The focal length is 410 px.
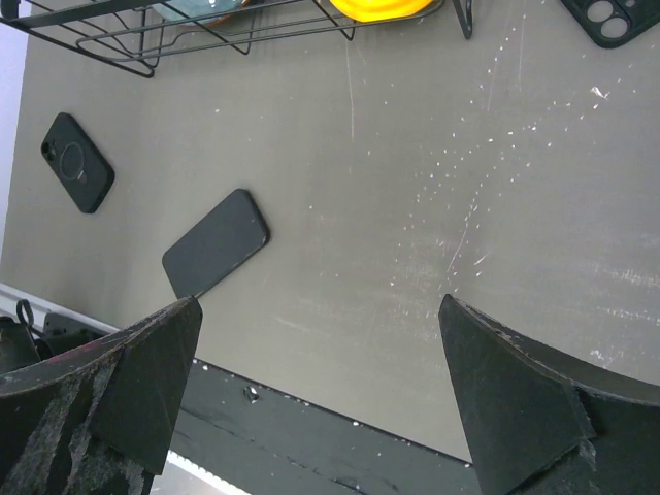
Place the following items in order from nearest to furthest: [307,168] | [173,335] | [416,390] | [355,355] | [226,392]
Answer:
[173,335]
[416,390]
[355,355]
[307,168]
[226,392]

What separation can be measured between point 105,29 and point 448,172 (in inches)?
20.18

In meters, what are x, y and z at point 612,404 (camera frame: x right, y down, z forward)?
(0.043, 0.024, 0.061)

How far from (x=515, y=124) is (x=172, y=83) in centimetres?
39.4

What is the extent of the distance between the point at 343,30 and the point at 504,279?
0.28 metres

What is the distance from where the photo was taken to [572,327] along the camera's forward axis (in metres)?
0.31

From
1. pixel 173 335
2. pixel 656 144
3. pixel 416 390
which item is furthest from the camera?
pixel 416 390

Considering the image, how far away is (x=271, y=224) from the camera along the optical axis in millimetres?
425

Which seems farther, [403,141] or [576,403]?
[403,141]

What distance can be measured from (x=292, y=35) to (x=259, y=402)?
1.261ft

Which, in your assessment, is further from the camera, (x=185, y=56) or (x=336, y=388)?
(x=185, y=56)

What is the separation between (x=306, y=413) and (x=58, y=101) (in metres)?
0.57

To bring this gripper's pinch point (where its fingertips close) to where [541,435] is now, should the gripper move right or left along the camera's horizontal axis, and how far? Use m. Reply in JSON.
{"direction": "right", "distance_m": 0.046}

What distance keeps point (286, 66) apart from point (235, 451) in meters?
0.41

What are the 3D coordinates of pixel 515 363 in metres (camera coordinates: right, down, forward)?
(0.042, 0.026, 0.091)

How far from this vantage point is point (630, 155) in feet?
0.96

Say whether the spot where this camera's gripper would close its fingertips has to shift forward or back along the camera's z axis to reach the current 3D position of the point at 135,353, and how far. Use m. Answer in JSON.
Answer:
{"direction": "back", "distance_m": 0.052}

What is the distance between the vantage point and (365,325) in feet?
1.24

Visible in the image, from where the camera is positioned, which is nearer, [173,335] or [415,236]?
[173,335]

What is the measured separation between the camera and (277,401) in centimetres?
41.5

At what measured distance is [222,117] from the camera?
457mm

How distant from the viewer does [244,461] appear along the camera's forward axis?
0.42 meters

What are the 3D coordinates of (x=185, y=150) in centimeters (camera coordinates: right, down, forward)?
(-17.2, -12.0, 47.9)

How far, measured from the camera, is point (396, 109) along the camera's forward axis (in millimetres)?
370

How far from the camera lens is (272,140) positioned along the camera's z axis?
0.43 m

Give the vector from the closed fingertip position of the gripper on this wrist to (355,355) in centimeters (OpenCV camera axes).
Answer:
(2.8, 7.8, 23.3)

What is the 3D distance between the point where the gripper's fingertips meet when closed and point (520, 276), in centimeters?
23.5
